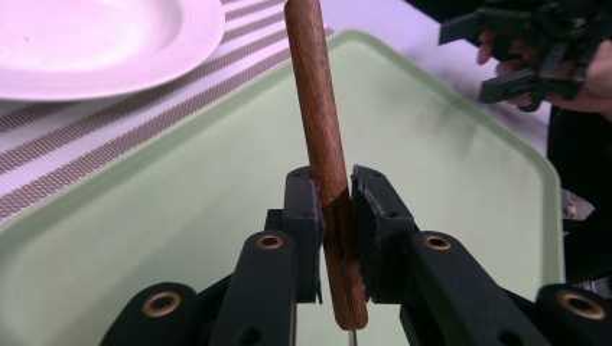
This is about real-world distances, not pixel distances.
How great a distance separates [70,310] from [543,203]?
14.24 inches

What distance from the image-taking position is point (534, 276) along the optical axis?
0.777 ft

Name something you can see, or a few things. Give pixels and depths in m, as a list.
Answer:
- white plate (93, 36): 0.214 m
- striped placemat (71, 136): 0.175 m
- brown wooden handle (318, 108): 0.088 m
- green tray (179, 188): 0.177 m

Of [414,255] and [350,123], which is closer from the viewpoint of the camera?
[414,255]

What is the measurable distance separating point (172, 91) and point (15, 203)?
11.2 centimetres

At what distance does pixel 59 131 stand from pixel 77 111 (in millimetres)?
17

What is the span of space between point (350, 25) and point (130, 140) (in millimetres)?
299

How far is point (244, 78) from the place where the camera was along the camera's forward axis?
10.02 inches

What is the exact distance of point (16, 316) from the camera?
12.2cm

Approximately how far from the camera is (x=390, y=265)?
0.077m

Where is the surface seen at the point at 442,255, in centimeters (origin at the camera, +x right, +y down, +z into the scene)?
(2.8, 1.7, 6.5)

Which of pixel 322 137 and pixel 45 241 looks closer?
pixel 322 137

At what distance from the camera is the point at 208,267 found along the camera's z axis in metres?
0.158

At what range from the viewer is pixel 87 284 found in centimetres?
13.6

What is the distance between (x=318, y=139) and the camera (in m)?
0.090

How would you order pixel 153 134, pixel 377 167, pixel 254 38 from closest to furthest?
1. pixel 153 134
2. pixel 377 167
3. pixel 254 38

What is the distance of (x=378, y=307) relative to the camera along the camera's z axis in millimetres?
178

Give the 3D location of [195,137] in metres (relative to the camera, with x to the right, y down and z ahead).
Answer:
(-0.071, -0.023, 0.200)
